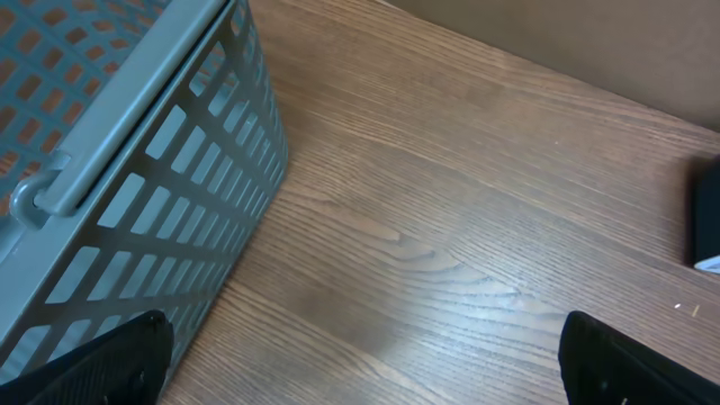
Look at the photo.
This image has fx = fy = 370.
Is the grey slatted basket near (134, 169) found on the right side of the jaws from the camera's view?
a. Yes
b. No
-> b
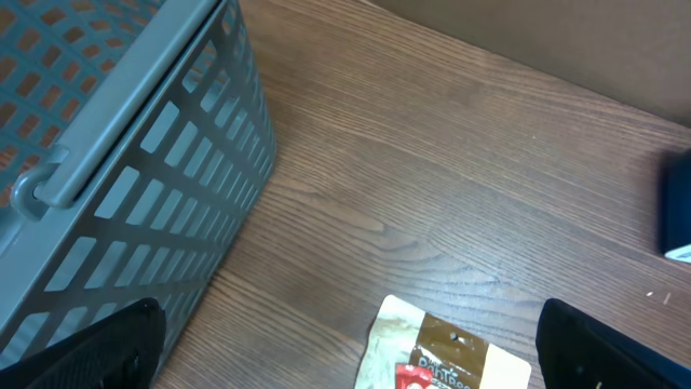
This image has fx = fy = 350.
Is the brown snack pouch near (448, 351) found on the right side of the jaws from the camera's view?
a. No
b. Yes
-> b
